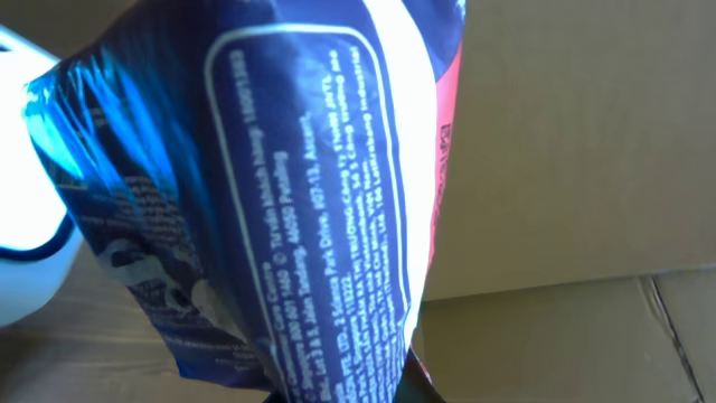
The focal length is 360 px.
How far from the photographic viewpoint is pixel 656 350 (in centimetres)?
67.1

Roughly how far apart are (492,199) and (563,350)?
48.3cm

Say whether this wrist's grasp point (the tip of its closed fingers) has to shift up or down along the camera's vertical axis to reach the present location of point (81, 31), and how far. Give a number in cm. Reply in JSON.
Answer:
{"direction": "up", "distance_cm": 14.1}

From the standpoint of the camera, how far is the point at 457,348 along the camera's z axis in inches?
30.81

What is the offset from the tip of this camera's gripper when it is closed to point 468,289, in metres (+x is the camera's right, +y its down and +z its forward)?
(0.243, 0.156, 0.680)

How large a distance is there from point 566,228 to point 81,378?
0.561 meters

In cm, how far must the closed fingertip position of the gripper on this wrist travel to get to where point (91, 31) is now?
25.4

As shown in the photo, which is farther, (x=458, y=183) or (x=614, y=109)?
(x=458, y=183)

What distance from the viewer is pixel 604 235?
1.782ft

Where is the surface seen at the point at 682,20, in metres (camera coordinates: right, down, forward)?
(0.215, -0.117, 0.236)

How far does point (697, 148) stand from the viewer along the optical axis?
361mm

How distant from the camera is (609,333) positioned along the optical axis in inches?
27.59

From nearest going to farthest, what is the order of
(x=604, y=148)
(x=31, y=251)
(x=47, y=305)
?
1. (x=31, y=251)
2. (x=47, y=305)
3. (x=604, y=148)

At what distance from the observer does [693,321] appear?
2.175 feet

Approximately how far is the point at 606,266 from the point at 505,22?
62.5 centimetres

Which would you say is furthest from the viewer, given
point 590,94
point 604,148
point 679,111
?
point 604,148

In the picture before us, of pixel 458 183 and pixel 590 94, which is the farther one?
pixel 458 183

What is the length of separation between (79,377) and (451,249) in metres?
0.473

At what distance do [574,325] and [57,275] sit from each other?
32.73 inches

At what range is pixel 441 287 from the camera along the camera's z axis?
754 mm

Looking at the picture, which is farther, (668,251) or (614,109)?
(668,251)

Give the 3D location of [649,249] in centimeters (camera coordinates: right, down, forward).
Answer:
(49.2, 8.2, 59.9)

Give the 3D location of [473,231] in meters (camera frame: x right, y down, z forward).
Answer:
(0.169, 0.044, 0.514)

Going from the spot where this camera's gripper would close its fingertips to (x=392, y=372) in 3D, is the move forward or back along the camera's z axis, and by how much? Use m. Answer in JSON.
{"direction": "back", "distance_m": 0.033}

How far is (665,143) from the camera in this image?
352 mm

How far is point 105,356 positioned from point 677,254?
821 millimetres

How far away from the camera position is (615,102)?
0.984ft
